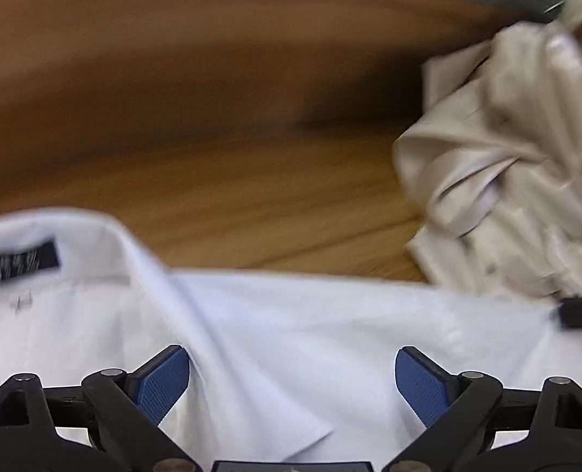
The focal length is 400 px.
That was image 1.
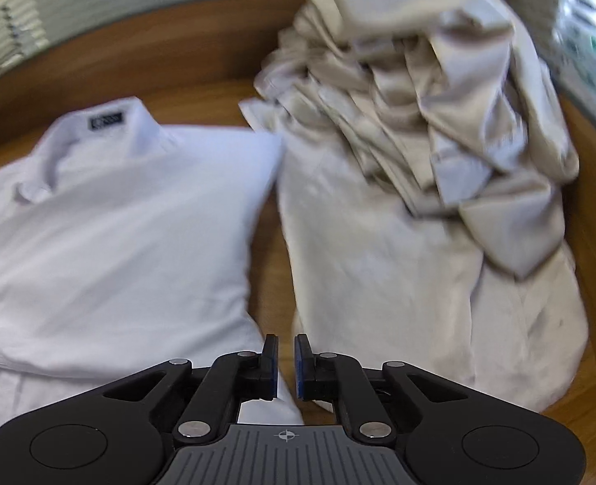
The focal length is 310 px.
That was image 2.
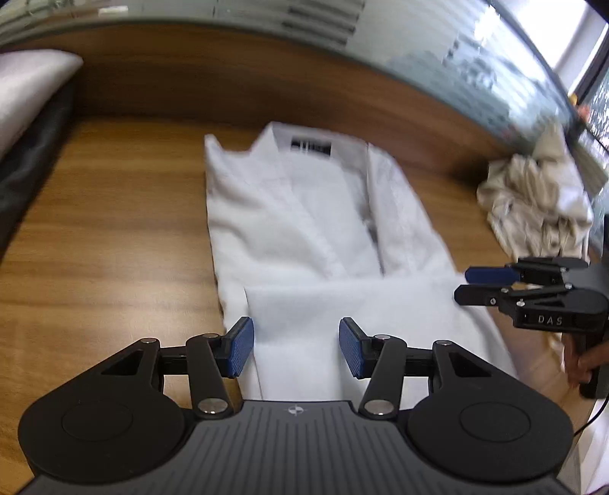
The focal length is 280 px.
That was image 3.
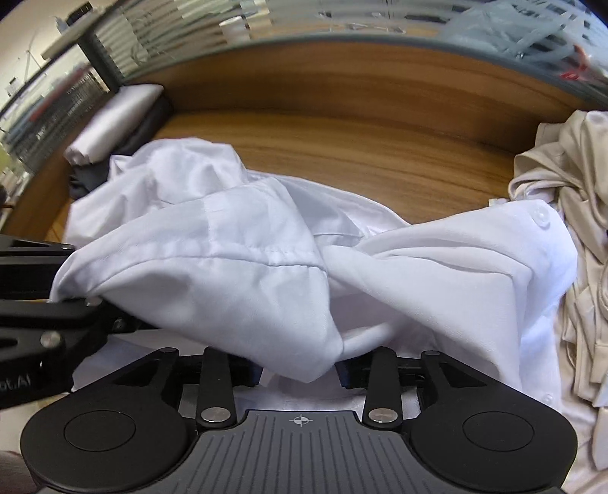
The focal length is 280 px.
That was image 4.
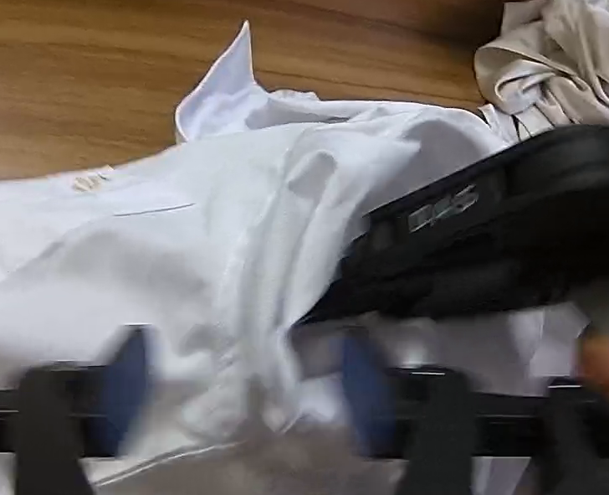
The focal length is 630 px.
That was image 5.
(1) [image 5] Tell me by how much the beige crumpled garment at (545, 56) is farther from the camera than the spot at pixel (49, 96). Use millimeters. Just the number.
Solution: 205
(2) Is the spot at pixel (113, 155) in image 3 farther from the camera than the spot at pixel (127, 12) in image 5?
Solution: no
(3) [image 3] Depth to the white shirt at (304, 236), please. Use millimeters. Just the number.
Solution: 228
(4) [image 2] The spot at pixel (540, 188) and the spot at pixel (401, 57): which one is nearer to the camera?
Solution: spot at pixel (540, 188)
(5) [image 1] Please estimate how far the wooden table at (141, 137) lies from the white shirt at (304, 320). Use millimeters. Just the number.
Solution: 154
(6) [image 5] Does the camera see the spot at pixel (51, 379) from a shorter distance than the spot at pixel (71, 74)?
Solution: yes
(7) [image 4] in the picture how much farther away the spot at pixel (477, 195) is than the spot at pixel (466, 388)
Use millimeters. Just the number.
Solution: 227
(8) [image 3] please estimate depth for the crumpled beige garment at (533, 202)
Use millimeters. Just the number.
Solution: 429
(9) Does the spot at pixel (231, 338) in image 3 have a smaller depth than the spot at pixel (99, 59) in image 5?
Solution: yes
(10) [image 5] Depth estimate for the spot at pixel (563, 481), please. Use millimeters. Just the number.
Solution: 69
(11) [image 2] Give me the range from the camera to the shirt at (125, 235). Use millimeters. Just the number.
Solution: 217
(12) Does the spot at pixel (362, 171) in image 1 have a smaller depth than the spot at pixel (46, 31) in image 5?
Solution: yes
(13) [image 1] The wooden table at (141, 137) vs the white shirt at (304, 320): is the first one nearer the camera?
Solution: no
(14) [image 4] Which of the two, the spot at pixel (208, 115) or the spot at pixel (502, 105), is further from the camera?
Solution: spot at pixel (208, 115)
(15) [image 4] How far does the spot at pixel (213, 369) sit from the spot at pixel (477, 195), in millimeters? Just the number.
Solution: 342
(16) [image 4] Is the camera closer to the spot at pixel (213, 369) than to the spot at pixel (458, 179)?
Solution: yes
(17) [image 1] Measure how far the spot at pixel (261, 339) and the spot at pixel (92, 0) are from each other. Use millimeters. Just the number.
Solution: 191
